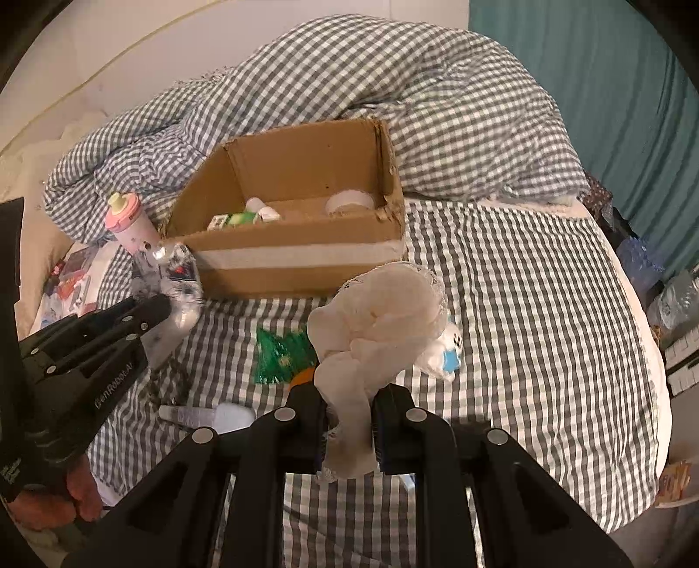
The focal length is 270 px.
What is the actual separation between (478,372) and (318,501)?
0.22 m

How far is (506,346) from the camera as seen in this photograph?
11.53 inches

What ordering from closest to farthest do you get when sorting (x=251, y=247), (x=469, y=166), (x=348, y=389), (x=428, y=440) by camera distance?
(x=428, y=440)
(x=348, y=389)
(x=251, y=247)
(x=469, y=166)

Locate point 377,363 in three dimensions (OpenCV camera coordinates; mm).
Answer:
(9, 25, 89)

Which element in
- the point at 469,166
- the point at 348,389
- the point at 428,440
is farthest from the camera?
the point at 469,166

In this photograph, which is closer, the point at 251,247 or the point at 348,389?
the point at 348,389

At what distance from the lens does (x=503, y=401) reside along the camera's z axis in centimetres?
25.4

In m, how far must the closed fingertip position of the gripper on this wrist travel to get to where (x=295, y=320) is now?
0.20

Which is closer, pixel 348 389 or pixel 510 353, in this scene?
pixel 348 389

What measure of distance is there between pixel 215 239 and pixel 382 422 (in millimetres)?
244

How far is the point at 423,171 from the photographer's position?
15.13 inches

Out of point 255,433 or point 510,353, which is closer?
point 255,433

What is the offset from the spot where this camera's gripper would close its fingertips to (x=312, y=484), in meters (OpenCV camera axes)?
(-0.038, 0.152, 0.076)

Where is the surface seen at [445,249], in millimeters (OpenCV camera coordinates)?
(142, -59, 376)

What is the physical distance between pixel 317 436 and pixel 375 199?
398 millimetres

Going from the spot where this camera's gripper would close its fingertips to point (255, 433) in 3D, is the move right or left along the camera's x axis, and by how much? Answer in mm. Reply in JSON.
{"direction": "left", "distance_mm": 28}

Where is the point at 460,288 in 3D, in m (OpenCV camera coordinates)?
(0.150, -0.001, 0.342)

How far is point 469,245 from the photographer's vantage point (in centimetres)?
38.3

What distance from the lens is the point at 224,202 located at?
1.232ft

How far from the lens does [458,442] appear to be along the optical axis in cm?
6.3

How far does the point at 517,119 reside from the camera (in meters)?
0.32

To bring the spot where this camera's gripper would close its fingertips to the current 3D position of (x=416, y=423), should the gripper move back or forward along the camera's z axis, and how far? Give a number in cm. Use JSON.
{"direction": "back", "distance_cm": 5.9}

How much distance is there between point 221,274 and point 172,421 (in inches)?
7.20

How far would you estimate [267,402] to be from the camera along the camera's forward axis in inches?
9.96

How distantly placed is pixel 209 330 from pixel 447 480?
30.8cm

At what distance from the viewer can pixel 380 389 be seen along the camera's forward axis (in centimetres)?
9.1

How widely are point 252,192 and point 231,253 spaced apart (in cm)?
21.9
